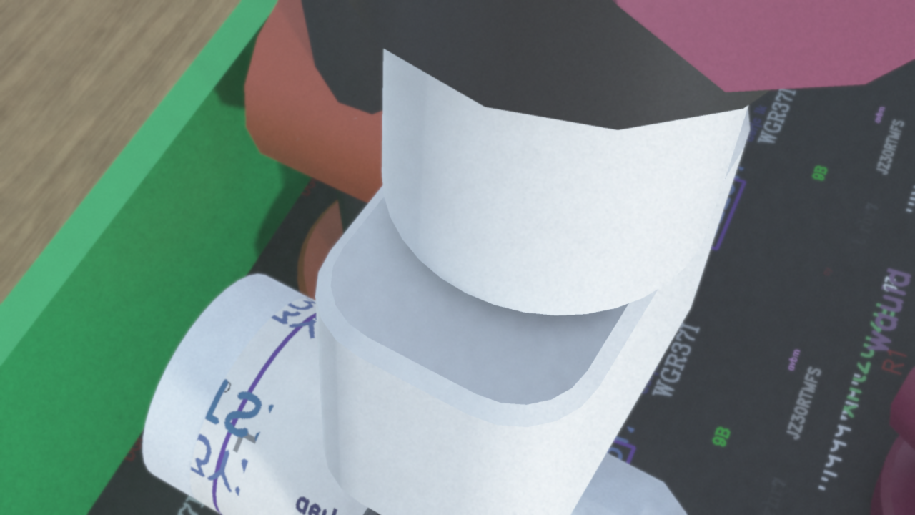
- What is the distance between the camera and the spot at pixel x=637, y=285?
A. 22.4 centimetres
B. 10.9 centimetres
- A. 22.4 centimetres
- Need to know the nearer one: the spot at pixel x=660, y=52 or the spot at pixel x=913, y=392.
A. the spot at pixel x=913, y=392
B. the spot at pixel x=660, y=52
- B. the spot at pixel x=660, y=52
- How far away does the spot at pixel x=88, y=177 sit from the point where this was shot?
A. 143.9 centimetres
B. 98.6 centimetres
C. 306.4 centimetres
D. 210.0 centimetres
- D. 210.0 centimetres
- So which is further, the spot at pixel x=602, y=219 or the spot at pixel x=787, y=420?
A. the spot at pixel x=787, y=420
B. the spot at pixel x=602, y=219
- A. the spot at pixel x=787, y=420
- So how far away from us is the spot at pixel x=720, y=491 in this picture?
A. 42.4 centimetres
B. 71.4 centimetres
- B. 71.4 centimetres
